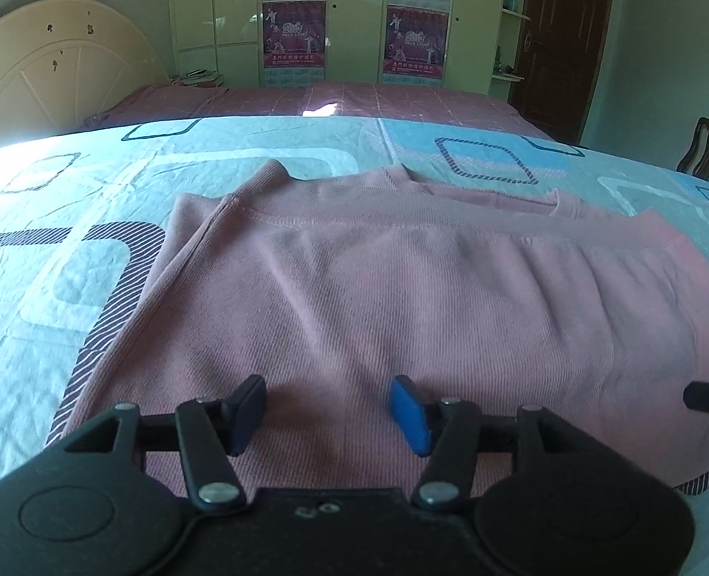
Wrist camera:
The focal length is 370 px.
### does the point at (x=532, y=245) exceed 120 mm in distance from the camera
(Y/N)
Y

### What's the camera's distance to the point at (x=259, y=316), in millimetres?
approximately 195 mm

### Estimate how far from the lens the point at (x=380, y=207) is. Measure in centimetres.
approximately 27.9 cm

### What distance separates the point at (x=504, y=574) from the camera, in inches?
approximately 1.6 in

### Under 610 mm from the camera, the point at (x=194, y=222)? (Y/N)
Y

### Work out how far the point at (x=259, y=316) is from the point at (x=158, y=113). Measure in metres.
approximately 1.557 m

